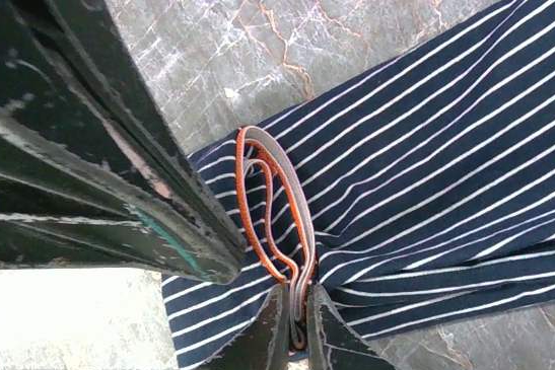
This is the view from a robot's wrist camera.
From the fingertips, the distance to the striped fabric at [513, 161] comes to 3.3 inches.
